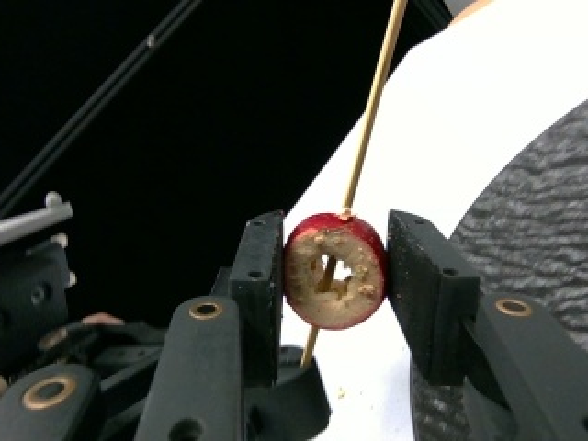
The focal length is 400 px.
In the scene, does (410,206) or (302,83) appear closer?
(410,206)

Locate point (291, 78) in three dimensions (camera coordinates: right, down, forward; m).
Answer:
(-0.008, -0.476, 1.333)

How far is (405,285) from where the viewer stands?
0.287 feet

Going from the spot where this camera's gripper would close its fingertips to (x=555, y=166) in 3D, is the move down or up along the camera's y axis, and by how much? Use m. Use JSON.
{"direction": "up", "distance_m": 0.029}

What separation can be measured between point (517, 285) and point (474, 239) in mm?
29

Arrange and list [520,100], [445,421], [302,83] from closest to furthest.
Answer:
[445,421] → [520,100] → [302,83]

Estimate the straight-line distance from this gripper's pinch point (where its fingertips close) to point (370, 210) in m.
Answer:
0.208

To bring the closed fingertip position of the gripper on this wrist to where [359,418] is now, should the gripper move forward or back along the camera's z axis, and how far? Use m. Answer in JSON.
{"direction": "forward", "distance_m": 0.069}

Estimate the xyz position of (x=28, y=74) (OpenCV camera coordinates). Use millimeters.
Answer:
(-699, -386, 1060)

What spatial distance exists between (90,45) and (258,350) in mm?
1273

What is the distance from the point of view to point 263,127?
1.314 meters

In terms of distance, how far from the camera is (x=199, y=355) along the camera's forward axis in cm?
5.7

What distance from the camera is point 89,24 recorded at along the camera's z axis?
43.19 inches

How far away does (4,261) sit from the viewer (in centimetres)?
14.7

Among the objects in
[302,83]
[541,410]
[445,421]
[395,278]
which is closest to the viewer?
[541,410]

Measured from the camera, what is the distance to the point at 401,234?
90 mm

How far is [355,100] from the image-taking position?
1.420 m

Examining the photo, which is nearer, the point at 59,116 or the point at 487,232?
the point at 487,232

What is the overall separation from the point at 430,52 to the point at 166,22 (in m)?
0.942

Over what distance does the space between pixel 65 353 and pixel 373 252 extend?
0.128 metres

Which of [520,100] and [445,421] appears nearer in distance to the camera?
[445,421]

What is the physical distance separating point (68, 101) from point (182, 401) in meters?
1.257

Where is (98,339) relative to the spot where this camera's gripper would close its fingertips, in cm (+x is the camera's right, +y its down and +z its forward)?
(-9.1, 4.2, 5.2)

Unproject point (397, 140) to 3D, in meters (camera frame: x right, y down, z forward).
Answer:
(0.096, -0.074, 0.365)

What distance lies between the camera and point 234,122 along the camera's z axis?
1.277 m

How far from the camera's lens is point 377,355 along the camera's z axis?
0.652ft

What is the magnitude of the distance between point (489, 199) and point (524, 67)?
0.506ft
